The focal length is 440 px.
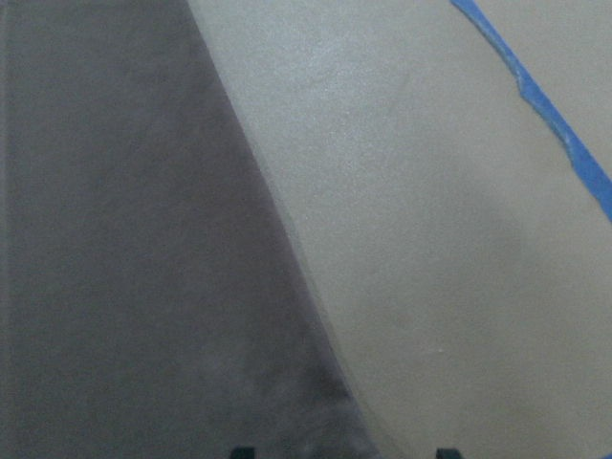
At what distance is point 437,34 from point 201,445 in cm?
21.3

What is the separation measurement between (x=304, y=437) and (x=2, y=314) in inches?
5.78

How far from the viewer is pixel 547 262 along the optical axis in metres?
0.172

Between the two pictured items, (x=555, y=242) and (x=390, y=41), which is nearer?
(x=555, y=242)

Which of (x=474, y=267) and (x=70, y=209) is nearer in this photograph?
(x=474, y=267)

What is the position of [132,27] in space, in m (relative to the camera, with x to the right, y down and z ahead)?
(-0.101, -0.116, 0.254)

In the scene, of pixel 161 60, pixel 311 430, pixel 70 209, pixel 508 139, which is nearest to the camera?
pixel 311 430

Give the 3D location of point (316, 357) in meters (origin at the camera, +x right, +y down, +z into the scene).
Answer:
(0.004, 0.050, 0.173)

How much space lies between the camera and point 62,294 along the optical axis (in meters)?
0.198

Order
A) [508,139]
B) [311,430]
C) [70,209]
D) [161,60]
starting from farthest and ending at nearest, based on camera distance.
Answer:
1. [161,60]
2. [70,209]
3. [508,139]
4. [311,430]

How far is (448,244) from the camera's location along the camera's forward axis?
181 mm

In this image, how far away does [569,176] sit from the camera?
184mm

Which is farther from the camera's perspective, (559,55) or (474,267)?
(559,55)

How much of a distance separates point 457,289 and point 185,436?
120mm

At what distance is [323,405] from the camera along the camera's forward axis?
0.544 feet

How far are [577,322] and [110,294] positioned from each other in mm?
189

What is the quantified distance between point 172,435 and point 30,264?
10.6cm

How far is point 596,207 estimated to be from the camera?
0.177 metres

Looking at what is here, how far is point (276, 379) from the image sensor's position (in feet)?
0.564

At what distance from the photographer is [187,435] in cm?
16.9

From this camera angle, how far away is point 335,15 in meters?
0.234

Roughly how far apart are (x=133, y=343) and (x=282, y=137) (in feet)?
0.373

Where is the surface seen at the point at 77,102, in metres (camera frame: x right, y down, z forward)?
(-0.124, -0.068, 0.238)
